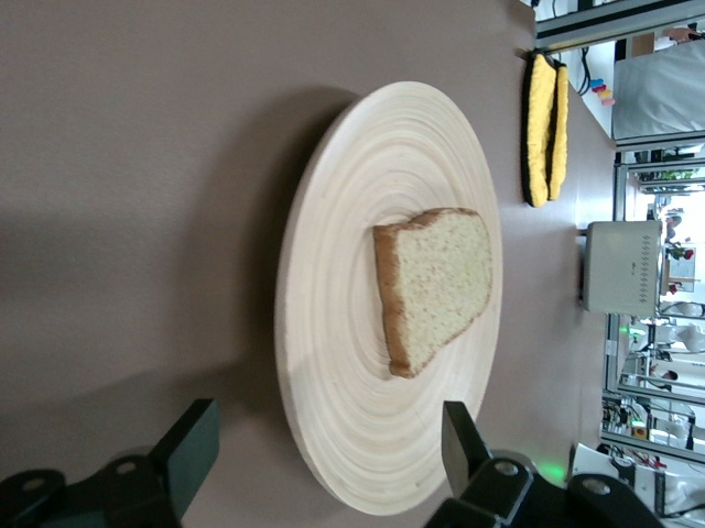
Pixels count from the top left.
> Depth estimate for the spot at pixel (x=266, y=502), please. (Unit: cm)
25.7
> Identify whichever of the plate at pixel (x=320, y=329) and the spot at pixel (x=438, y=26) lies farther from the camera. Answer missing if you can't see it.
spot at pixel (x=438, y=26)
